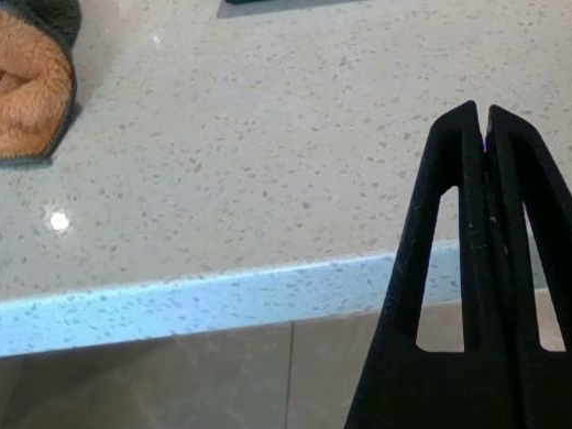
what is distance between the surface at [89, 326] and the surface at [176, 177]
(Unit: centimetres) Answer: Close to 7.6 centimetres.
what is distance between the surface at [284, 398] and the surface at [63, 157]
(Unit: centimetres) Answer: Close to 94.9 centimetres.
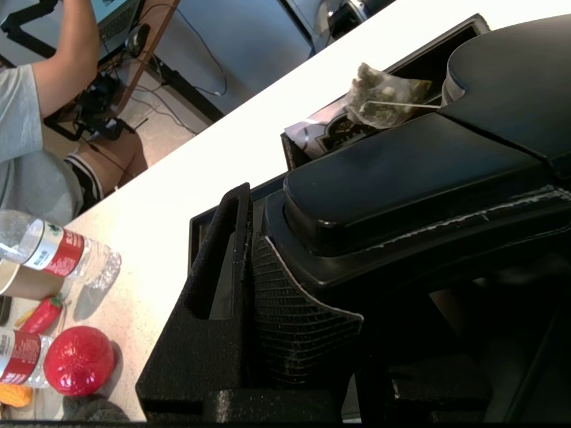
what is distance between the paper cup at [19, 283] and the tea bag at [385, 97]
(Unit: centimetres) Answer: Close to 57.4 centimetres.
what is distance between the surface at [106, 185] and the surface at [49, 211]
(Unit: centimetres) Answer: Close to 26.0 centimetres.
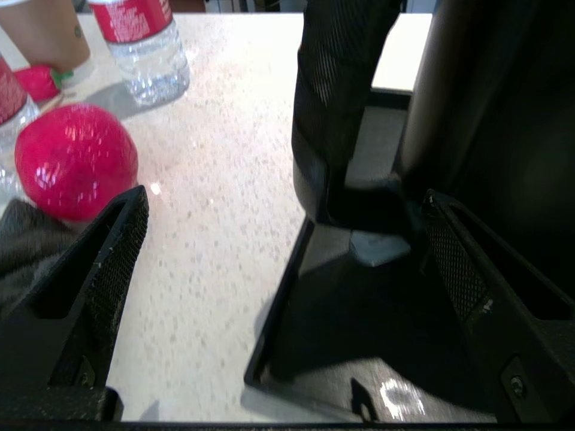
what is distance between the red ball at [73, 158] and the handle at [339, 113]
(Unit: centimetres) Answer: Close to 17.7 centimetres.
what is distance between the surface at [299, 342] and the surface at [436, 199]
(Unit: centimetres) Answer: Close to 12.1 centimetres.
